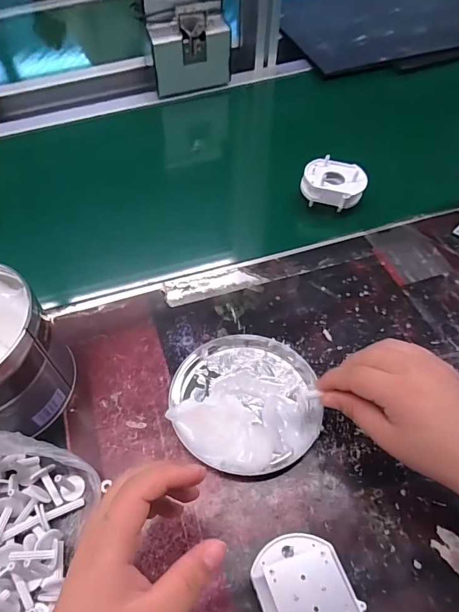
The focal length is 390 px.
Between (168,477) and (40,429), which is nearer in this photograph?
(168,477)

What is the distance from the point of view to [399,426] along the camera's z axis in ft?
0.845

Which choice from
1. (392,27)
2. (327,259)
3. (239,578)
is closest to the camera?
(239,578)

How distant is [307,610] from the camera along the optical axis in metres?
0.214

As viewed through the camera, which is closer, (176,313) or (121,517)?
(121,517)

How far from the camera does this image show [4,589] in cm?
23.3

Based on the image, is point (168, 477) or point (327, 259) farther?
point (327, 259)

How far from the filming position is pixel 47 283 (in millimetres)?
870

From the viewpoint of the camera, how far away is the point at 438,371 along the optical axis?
0.855 ft

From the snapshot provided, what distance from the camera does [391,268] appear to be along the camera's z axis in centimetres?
44.7

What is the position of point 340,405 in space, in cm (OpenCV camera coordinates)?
(8.1, 7.5, 29.2)

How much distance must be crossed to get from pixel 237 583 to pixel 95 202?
763 millimetres

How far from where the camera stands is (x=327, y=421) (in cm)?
33.4

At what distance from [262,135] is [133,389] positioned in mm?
679

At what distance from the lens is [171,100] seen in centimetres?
71.1

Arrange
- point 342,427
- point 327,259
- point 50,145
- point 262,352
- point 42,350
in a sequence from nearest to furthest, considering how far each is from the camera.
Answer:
point 42,350, point 342,427, point 262,352, point 327,259, point 50,145

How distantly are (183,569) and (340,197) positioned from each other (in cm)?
41.8

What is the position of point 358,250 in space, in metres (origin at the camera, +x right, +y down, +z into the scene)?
(0.139, -0.057, 0.463)

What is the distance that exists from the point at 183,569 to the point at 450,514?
21.6 cm

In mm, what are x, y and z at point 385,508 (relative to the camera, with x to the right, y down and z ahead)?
(117, 153, 290)

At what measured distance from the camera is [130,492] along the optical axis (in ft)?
0.616

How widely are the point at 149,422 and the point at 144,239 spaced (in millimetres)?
691

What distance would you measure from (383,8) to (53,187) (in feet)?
2.355
